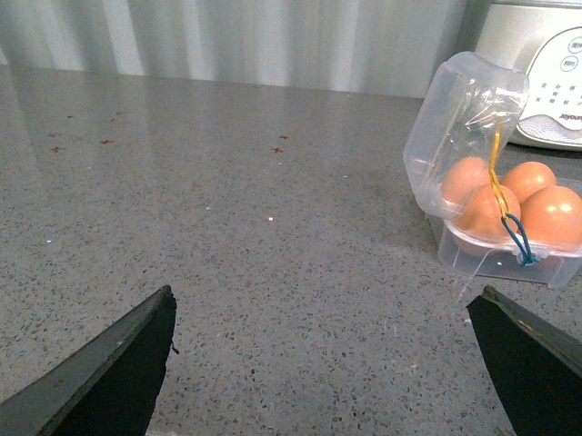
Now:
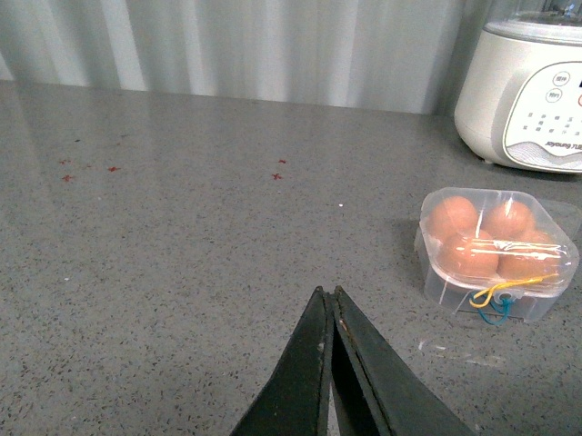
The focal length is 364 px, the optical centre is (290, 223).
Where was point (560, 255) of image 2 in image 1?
out of view
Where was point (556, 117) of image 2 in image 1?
[572, 87]
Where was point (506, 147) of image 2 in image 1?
[518, 121]
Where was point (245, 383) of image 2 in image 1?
[241, 345]
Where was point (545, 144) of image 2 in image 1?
[559, 117]
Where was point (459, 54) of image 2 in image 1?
[465, 35]
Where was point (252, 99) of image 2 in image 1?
[252, 83]
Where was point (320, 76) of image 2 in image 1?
[322, 60]
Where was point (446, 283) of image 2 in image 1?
[460, 247]
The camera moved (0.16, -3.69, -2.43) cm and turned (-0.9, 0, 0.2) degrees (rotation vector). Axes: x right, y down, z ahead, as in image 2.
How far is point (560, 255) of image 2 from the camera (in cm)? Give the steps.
Match in image 1: out of view, so can't triangulate
Depth by eye ≈ 26.1 cm
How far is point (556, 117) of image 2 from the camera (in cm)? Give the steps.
Match in image 1: (572, 87)
Lens distortion: small
Corrected for the turn = (572, 87) rotated by (0.9, 0, -0.2) degrees = (573, 79)
Shift in y = 79 - 117 = -38 px
Pixels from centre = 79 - 223 = -144 px
Depth = (focal length · move down - pixels from centre · move ahead) / shift = (364 · (-3.69) - (-144) · (-2.43)) / (-38) = (-1343.16 - 349.92) / (-38) = -1693.08 / (-38) = 44.6 cm
